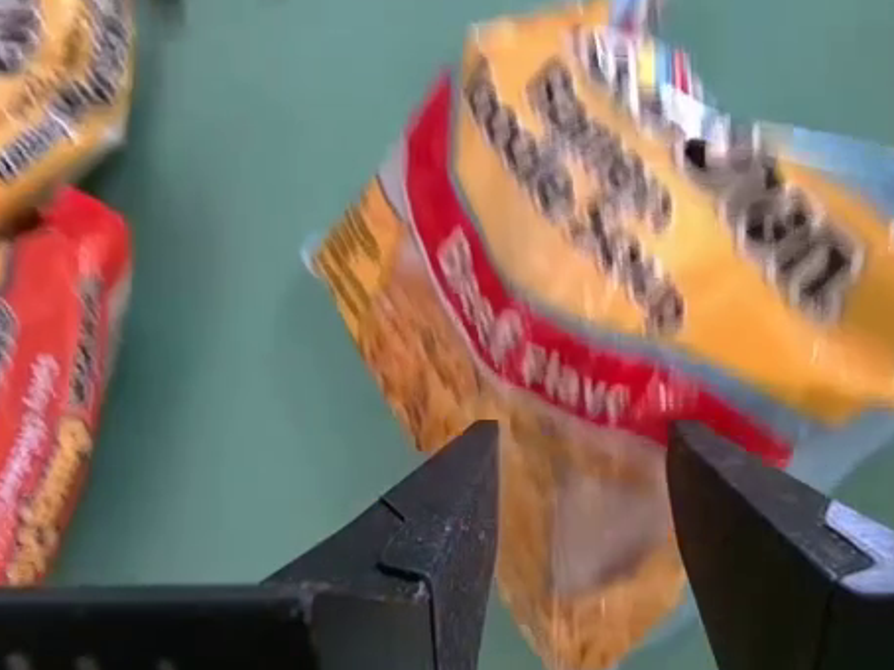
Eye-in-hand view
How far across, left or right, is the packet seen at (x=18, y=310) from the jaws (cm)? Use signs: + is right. -14.9
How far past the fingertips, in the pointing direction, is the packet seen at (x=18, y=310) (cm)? 6.6
